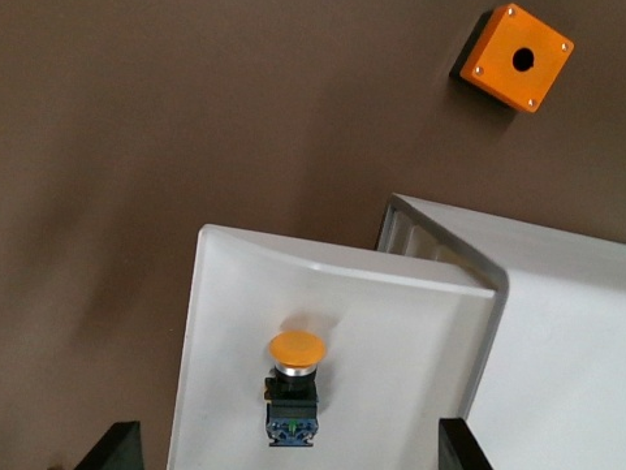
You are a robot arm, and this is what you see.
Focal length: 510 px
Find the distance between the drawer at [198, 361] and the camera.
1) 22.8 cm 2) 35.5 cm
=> 2
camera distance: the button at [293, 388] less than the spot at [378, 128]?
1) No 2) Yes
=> 2
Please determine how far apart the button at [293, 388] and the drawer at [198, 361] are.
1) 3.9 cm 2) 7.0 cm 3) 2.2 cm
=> 2
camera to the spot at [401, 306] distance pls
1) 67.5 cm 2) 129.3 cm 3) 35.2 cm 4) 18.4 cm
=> 3
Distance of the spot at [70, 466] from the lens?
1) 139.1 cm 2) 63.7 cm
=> 2
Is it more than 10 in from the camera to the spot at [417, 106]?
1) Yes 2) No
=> 1
